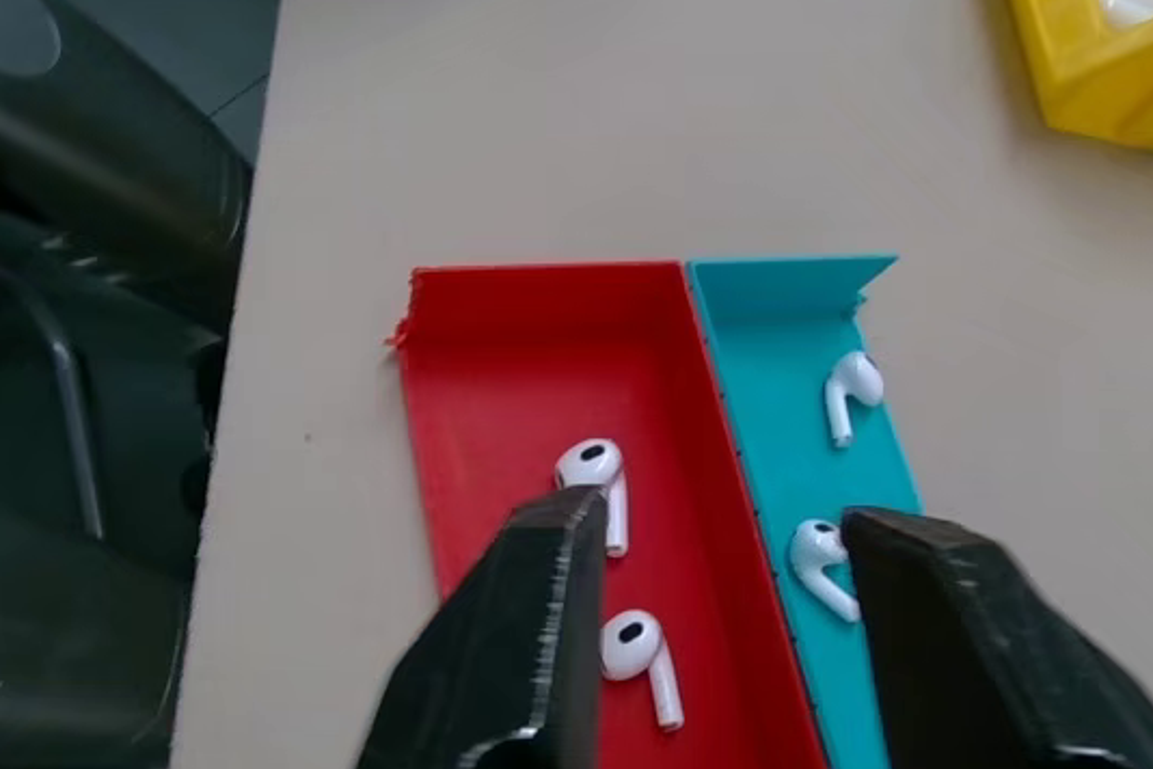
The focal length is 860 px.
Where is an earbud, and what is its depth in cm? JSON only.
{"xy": [633, 646], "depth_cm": 20.2}
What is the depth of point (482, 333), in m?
0.22
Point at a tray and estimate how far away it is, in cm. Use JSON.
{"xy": [527, 363], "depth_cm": 22.9}
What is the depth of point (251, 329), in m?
0.21
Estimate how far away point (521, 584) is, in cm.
7.2
